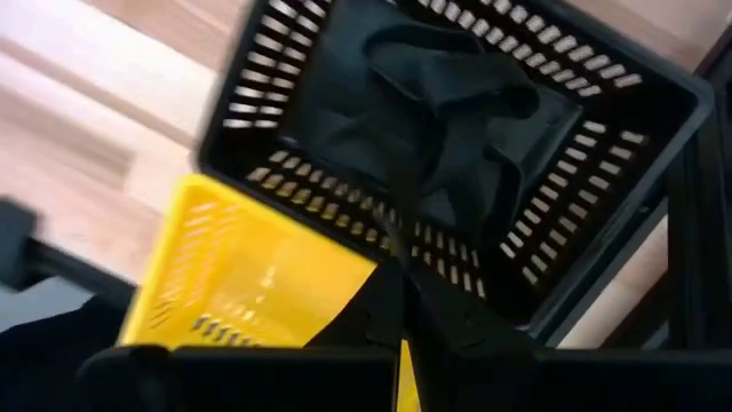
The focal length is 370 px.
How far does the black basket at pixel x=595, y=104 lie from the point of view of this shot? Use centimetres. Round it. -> ~16 centimeters
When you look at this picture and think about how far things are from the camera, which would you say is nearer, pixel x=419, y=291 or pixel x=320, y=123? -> pixel x=419, y=291
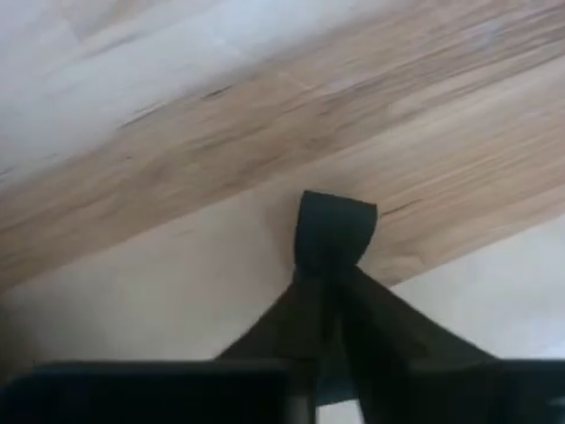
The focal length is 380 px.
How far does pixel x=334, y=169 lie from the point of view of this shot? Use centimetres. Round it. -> ~10 centimeters
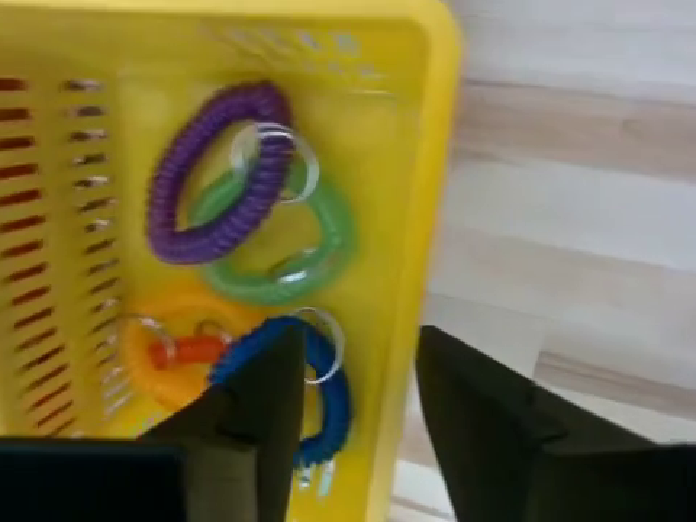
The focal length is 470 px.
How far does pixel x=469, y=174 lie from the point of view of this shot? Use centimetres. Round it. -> ~26 centimeters
